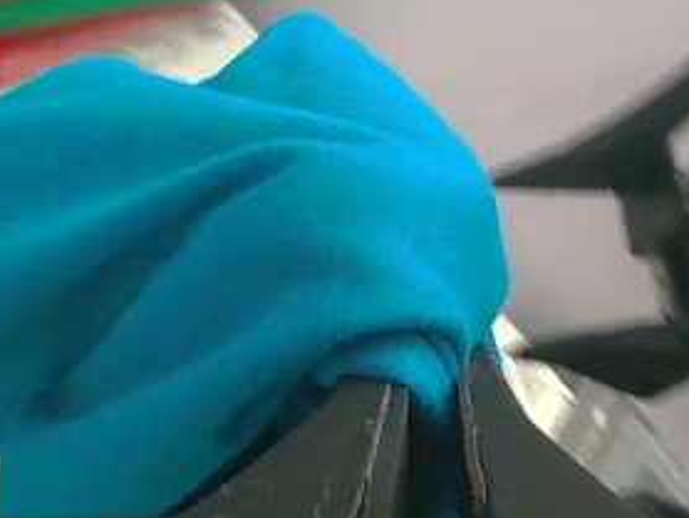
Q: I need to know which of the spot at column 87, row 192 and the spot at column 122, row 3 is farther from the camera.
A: the spot at column 122, row 3
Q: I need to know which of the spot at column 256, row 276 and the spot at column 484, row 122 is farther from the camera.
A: the spot at column 484, row 122
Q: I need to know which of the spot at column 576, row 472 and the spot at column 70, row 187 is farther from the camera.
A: the spot at column 70, row 187
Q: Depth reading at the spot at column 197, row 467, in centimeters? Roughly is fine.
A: approx. 14 cm
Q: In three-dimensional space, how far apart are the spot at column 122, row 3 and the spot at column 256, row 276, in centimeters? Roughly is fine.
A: approx. 59 cm
